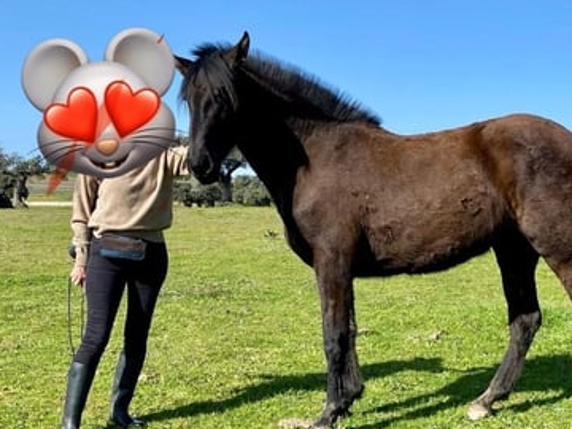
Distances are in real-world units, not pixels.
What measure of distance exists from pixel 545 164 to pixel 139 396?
13.0 feet

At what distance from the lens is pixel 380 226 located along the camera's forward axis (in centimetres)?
562

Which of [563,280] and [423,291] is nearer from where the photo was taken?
[563,280]

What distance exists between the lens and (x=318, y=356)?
7880 millimetres

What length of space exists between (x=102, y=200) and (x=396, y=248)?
7.36 feet

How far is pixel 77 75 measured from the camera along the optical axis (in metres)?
5.11

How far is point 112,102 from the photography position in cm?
512

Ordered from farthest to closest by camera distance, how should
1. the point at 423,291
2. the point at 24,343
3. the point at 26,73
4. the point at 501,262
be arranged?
the point at 423,291 → the point at 24,343 → the point at 501,262 → the point at 26,73

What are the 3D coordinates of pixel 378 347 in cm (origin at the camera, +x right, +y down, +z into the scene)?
(108, 154, 833)

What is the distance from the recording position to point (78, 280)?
5504mm

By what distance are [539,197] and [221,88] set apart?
250 centimetres

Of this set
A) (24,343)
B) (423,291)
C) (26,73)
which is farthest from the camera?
(423,291)

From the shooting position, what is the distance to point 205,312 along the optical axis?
419 inches

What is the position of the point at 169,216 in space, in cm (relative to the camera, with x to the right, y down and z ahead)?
(-86, 2, 539)

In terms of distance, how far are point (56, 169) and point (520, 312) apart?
3975 mm

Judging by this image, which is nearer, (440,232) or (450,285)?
(440,232)

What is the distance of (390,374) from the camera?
23.4 feet

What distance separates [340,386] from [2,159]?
5492 cm

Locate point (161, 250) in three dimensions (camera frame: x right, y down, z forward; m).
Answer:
(-0.96, 0.28, 5.58)

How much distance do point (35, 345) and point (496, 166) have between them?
18.6 feet

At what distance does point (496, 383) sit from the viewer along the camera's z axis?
5.90m

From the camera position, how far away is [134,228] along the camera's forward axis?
5258 mm

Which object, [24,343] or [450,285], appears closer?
[24,343]
